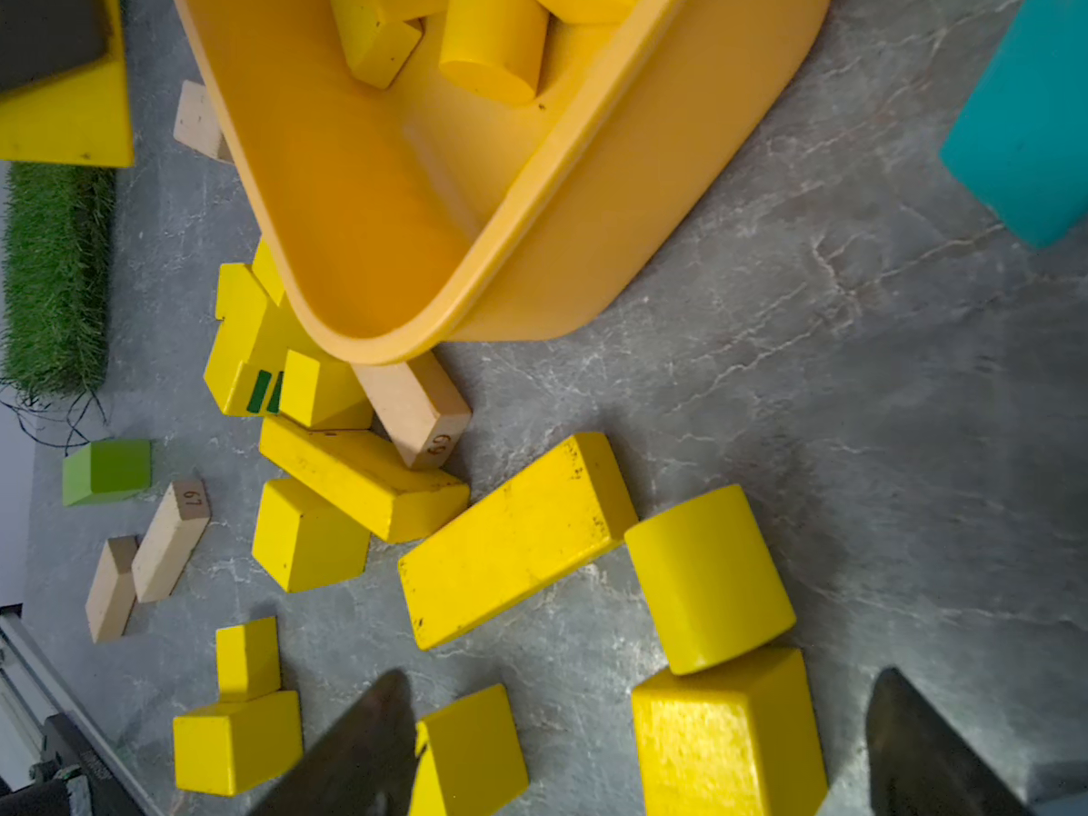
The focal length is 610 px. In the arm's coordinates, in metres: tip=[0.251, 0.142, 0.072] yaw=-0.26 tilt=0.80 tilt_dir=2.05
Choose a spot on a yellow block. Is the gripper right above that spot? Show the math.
Yellow block: pixel (559, 515)
Where the gripper would land: (736, 645)
Error right in the picture ≈ -0.058 m
Error up in the picture ≈ 0.018 m
Picture right, in the arm's axes = (cos(yaw), sin(yaw)) = (cos(-0.26), sin(-0.26)) = (0.966, -0.257)
Picture up, in the arm's axes = (-sin(yaw), cos(yaw)) = (0.257, 0.966)
Move = error right × picture right + error up × picture up = -0.058 × (0.966, -0.257) + 0.018 × (0.257, 0.966) = (-0.051, 0.032) m
Goal = tip + move = (0.251, 0.142) + (-0.051, 0.032) = (0.200, 0.174) m
Length of the move = √((-0.051)² + 0.032²) = 0.060 m
Lined up (within 0.02 m)? 0.060 ≥ 0.02, so no
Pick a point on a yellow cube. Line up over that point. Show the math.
Yellow cube: pixel (238, 742)
Where the gripper would land: (736, 645)
Error right in the picture ≈ -0.223 m
Error up in the picture ≈ -0.080 m
Picture right, in the arm's axes = (cos(yaw), sin(yaw)) = (cos(-0.26), sin(-0.26)) = (0.966, -0.257)
Picture up, in the arm's axes = (-sin(yaw), cos(yaw)) = (0.257, 0.966)
Move = error right × picture right + error up × picture up = -0.223 × (0.966, -0.257) + (-0.080) × (0.257, 0.966) = (-0.236, -0.020) m
Goal = tip + move = (0.251, 0.142) + (-0.236, -0.020) = (0.015, 0.122) m
Length of the move = √((-0.236)² + (-0.020)²) = 0.237 m
Lined up before moving (within 0.02 m)? 0.237 ≥ 0.02, so no
